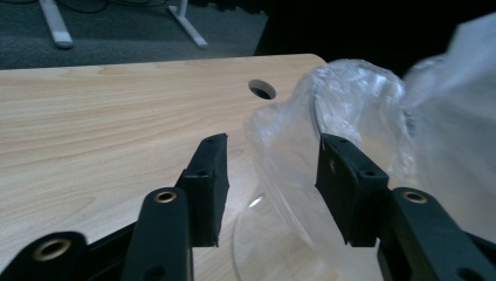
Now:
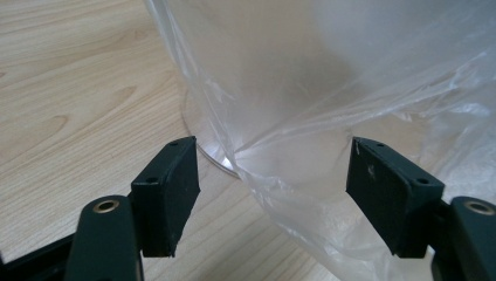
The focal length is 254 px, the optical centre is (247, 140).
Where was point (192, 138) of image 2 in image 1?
on the gripper
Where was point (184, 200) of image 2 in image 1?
on the gripper
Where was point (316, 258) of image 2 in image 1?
out of view
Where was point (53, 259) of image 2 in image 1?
on the gripper
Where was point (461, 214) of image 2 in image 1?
on the gripper
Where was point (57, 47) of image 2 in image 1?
[136, 171]
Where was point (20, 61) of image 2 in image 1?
[106, 185]
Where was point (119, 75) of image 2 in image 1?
hidden
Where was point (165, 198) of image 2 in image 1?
on the gripper
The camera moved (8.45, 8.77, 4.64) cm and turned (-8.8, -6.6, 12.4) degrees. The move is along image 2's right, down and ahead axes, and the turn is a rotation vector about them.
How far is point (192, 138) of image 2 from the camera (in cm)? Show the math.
Match in image 1: it moves with the camera, so can't triangulate
Depth by eye ≈ 10.0 cm
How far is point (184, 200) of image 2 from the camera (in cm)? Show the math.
Match in image 1: it moves with the camera, so can't triangulate
Depth by eye ≈ 8.7 cm
